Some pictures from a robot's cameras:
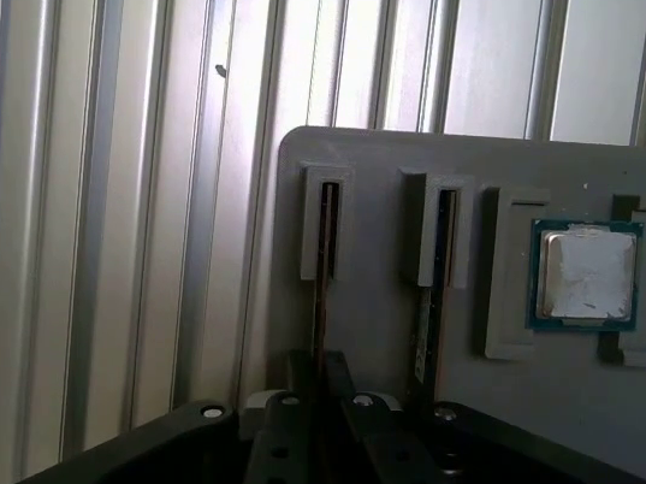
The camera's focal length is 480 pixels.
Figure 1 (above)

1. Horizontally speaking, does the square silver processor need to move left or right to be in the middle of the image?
left
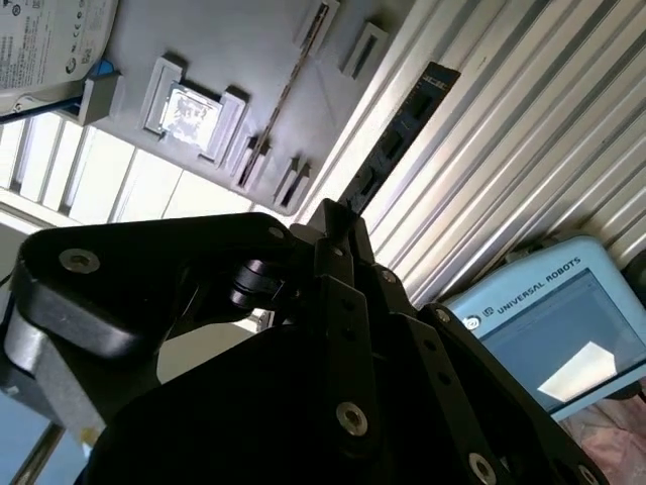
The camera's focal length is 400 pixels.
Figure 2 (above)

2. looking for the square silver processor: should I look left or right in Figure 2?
left
